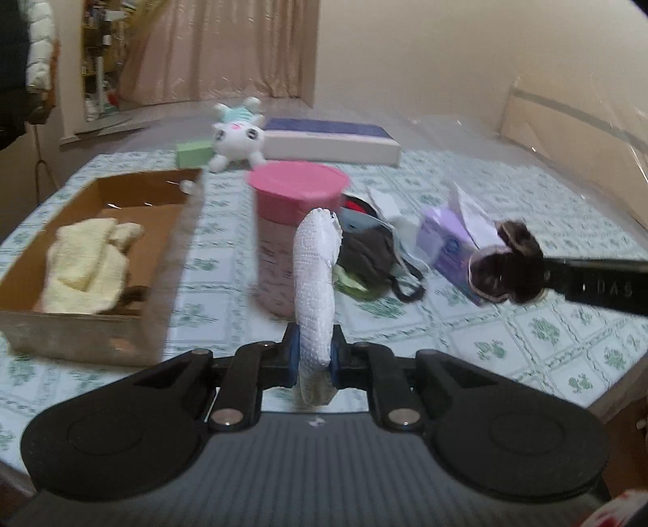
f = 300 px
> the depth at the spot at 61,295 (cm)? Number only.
23.0
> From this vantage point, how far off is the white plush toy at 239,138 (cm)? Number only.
61.6
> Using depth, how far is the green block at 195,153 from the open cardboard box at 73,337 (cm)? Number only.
56.1
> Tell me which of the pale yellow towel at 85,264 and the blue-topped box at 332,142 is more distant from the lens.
blue-topped box
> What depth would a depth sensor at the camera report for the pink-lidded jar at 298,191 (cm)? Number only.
24.3
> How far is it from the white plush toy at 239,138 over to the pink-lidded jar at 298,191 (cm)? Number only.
45.3
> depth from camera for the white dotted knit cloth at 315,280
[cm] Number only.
15.7
